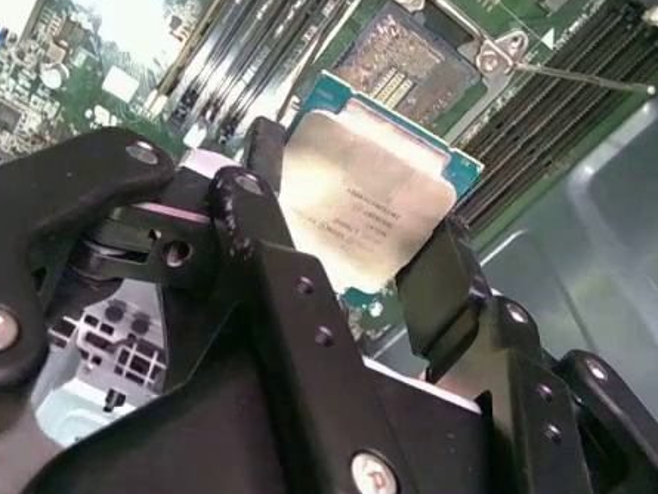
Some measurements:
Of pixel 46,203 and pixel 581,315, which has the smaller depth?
pixel 46,203
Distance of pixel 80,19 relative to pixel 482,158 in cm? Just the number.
18.4
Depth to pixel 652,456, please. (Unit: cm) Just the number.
9.7
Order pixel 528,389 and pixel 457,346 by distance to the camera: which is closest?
pixel 528,389
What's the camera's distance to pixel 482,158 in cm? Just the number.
26.9
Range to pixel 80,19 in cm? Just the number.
23.4
